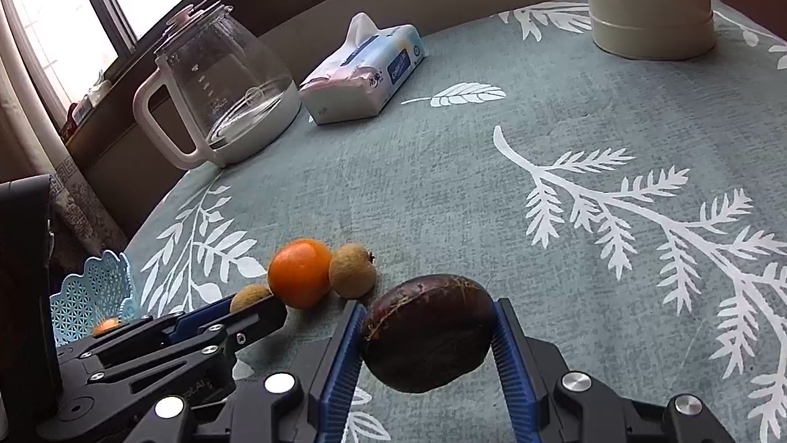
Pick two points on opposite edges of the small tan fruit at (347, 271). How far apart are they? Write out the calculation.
Real size ≈ 2.5 cm
Endpoints: (329, 271), (375, 271)
Size in pixels = 375 - 329 = 46 px
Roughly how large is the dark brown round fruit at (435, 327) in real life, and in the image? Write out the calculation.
Real size ≈ 4.0 cm
Endpoints: (366, 364), (490, 298)
Size in pixels = √((490 - 366)² + (364 - 298)²) = 140 px
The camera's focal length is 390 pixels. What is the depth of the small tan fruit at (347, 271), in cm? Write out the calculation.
Depth = focal length × real size / size in pixels = 390 × 2.5 / 46 = 21.2 cm
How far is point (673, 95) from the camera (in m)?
0.22
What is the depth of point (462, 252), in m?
0.20
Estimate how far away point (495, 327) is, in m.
0.10
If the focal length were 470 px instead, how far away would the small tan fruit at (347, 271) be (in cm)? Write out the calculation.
Depth = focal length × real size / size in pixels = 470 × 2.5 / 46 = 25.5 cm
